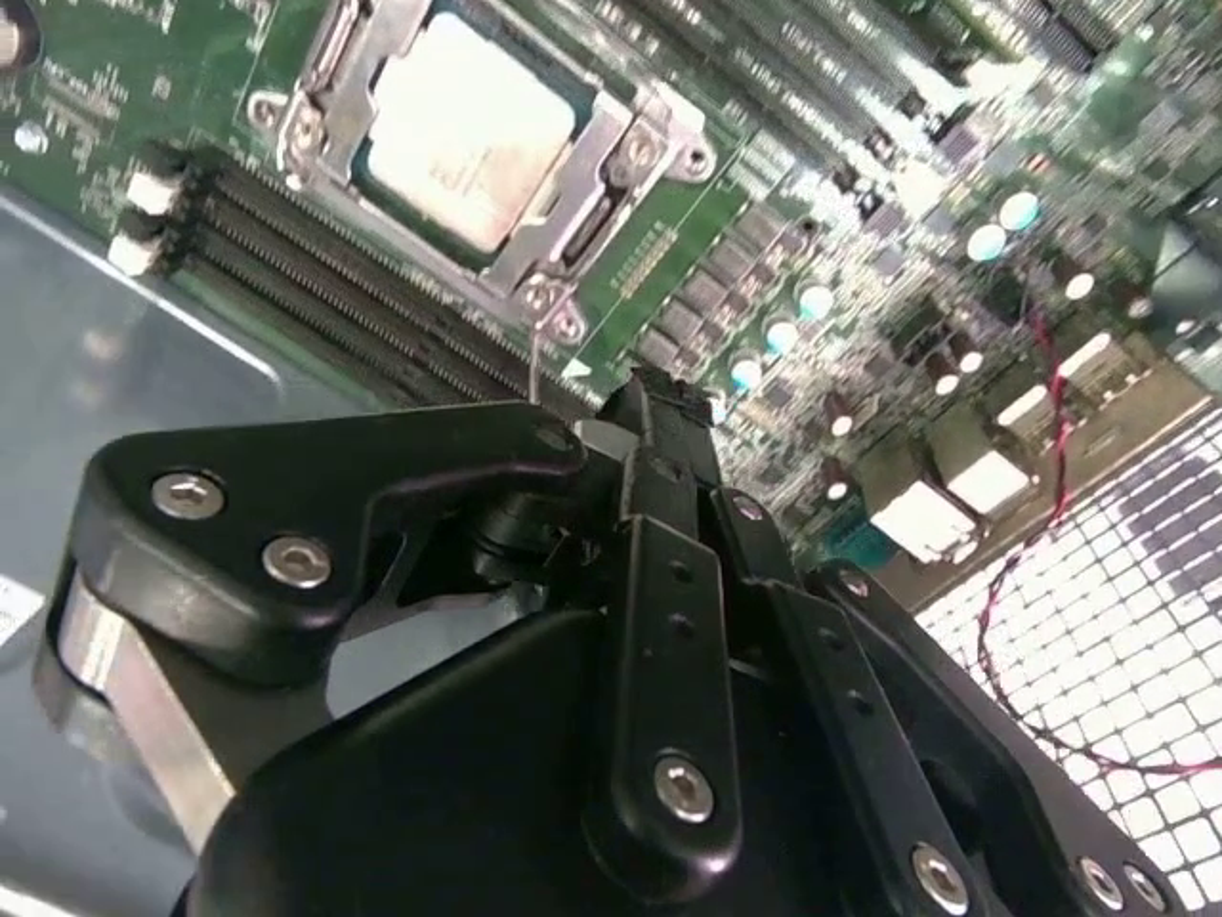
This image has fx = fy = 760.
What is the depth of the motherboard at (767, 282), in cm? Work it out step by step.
True span ≈ 26.8 cm
Endpoints: (151, 282), (1152, 282)
Span in the image = 1152 − 151 = 1001 px
Distance = focal length × true span ÷ span in the image = 760 × 26.8 ÷ 1001 = 20.3 cm
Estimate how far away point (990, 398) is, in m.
0.199
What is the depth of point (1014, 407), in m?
0.191
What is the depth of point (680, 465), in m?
0.125
